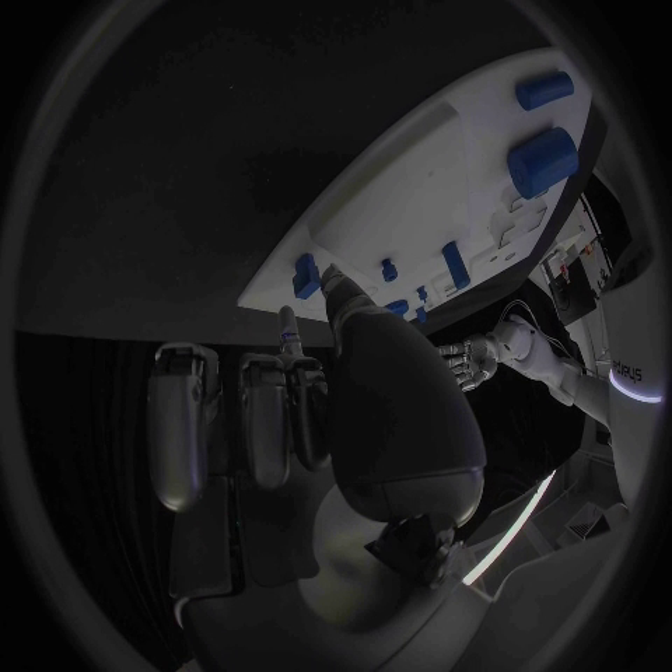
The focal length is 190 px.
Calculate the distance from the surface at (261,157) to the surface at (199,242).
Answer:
7.0 centimetres
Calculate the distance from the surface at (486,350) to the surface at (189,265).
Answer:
55.8 centimetres
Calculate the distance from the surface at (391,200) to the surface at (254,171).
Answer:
8.4 centimetres
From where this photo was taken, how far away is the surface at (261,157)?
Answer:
8.1 centimetres
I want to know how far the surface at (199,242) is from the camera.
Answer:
11.2 centimetres
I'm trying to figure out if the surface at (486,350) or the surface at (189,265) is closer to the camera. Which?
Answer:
The surface at (189,265)
